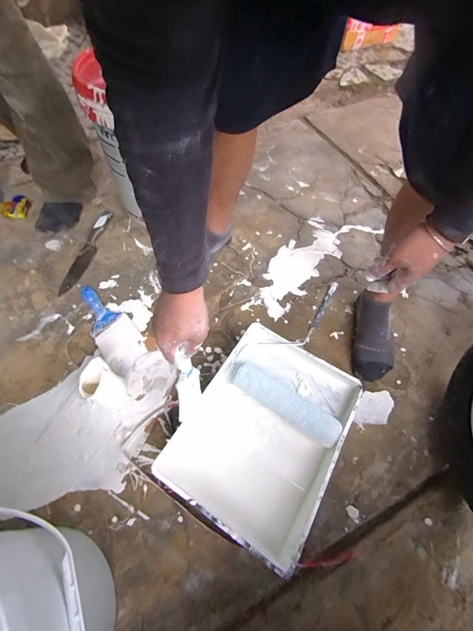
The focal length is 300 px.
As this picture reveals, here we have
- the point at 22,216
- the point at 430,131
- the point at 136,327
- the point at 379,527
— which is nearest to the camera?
the point at 430,131

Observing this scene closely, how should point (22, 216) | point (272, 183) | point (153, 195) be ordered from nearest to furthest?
1. point (153, 195)
2. point (22, 216)
3. point (272, 183)

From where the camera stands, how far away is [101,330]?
746mm

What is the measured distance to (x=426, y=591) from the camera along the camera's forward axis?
0.526m

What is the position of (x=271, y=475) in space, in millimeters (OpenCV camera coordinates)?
(66, 301, 571)

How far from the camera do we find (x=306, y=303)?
83.9 cm

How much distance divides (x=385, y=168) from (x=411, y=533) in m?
1.157

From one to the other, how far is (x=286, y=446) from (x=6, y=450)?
1.838 ft

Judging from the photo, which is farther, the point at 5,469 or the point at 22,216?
the point at 22,216

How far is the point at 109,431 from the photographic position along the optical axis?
0.634 m

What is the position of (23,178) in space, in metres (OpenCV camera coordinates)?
(-0.739, -0.478, 1.057)

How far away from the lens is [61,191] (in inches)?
37.52

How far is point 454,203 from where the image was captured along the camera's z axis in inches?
15.34

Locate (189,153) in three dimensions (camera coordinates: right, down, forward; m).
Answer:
(-0.050, -0.172, 0.321)

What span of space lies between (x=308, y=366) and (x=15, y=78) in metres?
0.927

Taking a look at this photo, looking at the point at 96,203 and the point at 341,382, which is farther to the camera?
the point at 96,203

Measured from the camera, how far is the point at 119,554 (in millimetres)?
532

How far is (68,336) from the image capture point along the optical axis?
754 mm

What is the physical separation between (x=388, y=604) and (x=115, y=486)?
0.520m

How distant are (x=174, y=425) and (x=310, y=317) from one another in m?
0.434

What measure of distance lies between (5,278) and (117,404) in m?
0.498

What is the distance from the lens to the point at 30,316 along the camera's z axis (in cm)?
77.0
